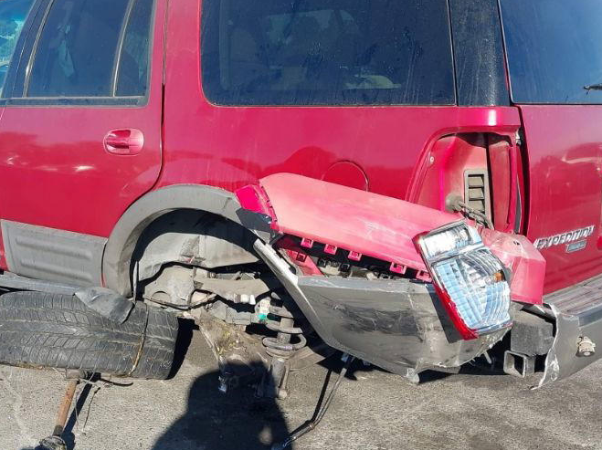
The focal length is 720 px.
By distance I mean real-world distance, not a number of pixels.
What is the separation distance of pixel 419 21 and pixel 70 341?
205 centimetres

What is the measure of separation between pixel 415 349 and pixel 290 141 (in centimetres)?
87

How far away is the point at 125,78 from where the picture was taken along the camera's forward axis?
324cm

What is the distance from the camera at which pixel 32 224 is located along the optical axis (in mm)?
3591

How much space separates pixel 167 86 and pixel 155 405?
1.58m

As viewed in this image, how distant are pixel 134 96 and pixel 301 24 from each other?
0.88m

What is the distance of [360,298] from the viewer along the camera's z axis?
8.13 feet

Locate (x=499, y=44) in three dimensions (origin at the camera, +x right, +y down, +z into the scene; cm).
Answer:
(66, -61, 246)

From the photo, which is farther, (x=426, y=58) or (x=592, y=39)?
(x=592, y=39)

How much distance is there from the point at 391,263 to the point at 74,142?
5.66ft

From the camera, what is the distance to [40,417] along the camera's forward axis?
3353 mm

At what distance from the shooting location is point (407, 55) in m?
2.55

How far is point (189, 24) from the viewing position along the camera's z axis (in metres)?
3.08

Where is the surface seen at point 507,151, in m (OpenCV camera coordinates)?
(0.69, -0.25, 2.51)

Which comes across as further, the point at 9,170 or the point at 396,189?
the point at 9,170

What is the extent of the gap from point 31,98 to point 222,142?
1.31 m

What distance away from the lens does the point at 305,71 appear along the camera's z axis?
2.75 m

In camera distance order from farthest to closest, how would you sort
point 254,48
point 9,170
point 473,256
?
point 9,170
point 254,48
point 473,256

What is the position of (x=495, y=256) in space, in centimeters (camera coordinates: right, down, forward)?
(61, 10, 237)

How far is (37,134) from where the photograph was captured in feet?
11.4

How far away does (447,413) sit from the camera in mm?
3655

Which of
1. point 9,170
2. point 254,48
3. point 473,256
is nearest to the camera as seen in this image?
point 473,256
